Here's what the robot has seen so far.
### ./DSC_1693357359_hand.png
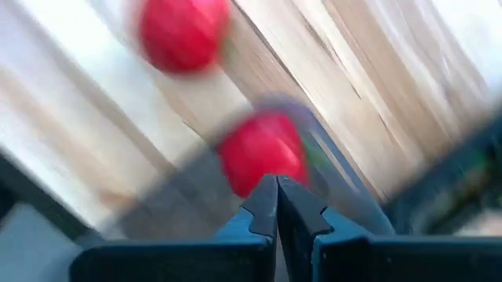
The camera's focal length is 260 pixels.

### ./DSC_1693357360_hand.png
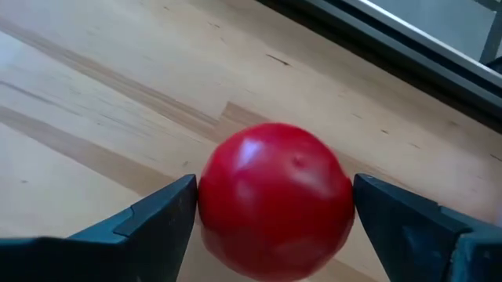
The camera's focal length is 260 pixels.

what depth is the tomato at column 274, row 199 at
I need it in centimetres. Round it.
Its depth is about 9 centimeters.
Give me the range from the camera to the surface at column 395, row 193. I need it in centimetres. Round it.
8 centimeters or so.
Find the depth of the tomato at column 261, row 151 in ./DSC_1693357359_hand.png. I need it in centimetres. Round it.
Roughly 17 centimeters from the viewpoint.
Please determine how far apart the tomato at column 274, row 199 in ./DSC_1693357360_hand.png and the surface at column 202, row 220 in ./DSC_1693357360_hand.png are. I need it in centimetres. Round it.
My estimate is 3 centimeters.
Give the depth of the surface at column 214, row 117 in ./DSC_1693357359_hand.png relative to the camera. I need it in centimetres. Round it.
Close to 22 centimeters.
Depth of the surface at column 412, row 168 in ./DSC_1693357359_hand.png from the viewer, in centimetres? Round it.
Roughly 25 centimeters from the viewpoint.
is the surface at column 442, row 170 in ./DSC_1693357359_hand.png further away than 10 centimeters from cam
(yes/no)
yes
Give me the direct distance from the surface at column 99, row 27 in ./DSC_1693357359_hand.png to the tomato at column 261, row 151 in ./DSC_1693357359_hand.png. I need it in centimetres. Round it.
Best guess: 16 centimeters.
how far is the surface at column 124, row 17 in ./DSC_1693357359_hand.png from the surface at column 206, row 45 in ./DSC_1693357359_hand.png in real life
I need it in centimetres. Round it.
Around 8 centimeters.
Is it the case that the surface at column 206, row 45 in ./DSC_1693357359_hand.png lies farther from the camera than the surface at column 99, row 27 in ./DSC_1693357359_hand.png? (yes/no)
no
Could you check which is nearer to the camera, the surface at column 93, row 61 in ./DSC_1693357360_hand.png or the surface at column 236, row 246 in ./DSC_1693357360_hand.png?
Looks like the surface at column 236, row 246 in ./DSC_1693357360_hand.png.
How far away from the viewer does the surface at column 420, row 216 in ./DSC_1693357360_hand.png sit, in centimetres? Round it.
The camera is 7 centimeters from the surface at column 420, row 216 in ./DSC_1693357360_hand.png.
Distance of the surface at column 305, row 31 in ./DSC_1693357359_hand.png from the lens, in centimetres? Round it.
The surface at column 305, row 31 in ./DSC_1693357359_hand.png sits about 21 centimeters away.
